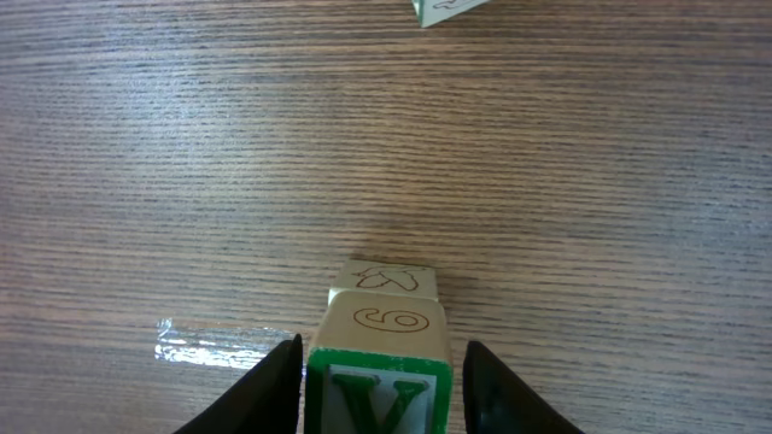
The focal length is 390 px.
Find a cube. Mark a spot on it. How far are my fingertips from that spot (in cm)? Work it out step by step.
Where the fingertips would meet: at (381, 359), depth ≈ 9.5 cm
Cube: at (379, 380), depth ≈ 8.0 cm
Forward = object depth - fingertip depth = 8.0 - 9.5 = -1.5 cm
Right of the fingertips ≈ 0.0 cm
Down from the fingertips ≈ -0.1 cm
Distance = sqrt(forward^2 + right^2 + down^2) = sqrt((-1.5)^2 + 0.0^2 + (-0.1)^2) = 1.5 cm
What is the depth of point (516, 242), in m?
0.13
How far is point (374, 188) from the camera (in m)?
0.13
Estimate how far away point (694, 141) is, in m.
0.12
